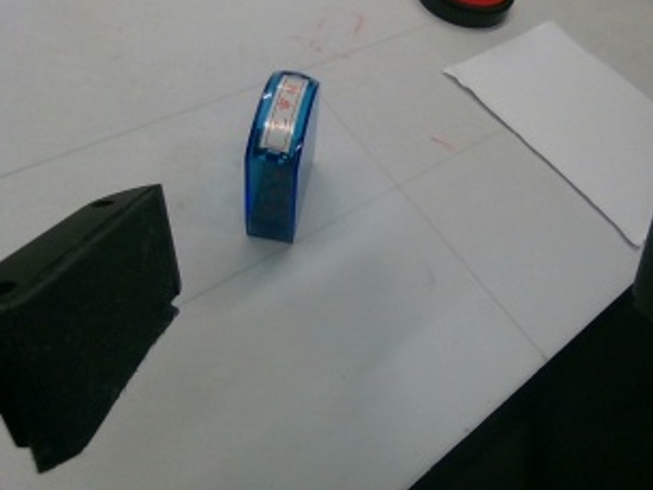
From where this photo was taken, how far away is the spot at (628,9)?
=> 33.6 centimetres
Estimate how far the spot at (487,86) lies from the spot at (628,9) in the physical scene.
=> 17.2 centimetres
Give me the range from the camera to the spot at (508,409).
=> 18.5 centimetres
the depth at the spot at (576,234)?
=> 22.8 centimetres
Tell me the distance from the camera to the spot at (195,441).
=> 16.7 centimetres
Which one is closer up, the spot at (487,86) or the spot at (611,311)?
=> The spot at (611,311)
Give the 3D distance separating the spot at (508,409) and the spot at (193,356).
=> 12.7 centimetres
Let me know whether the spot at (193,356) is farther from the camera than 10 centimetres.
=> Yes
